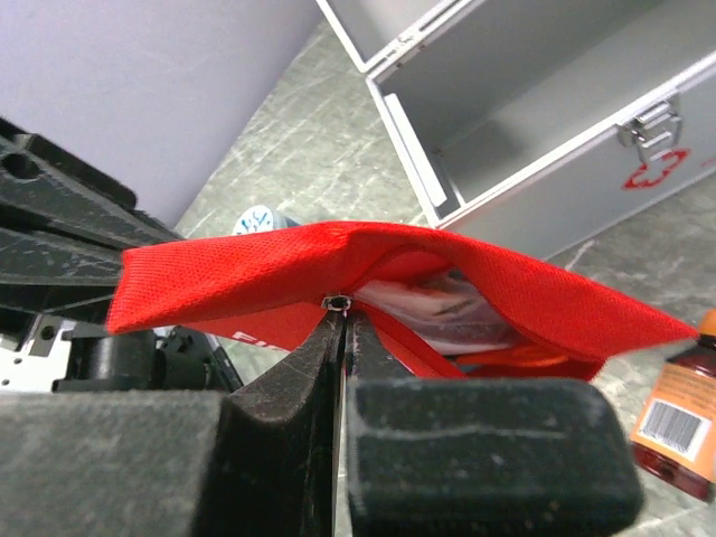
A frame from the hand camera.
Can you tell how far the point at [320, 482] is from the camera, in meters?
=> 0.069
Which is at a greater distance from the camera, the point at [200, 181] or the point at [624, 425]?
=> point at [200, 181]
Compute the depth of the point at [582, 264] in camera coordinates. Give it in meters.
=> 0.323
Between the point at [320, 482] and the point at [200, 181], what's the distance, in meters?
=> 0.675
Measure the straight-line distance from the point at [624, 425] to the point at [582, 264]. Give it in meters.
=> 0.113
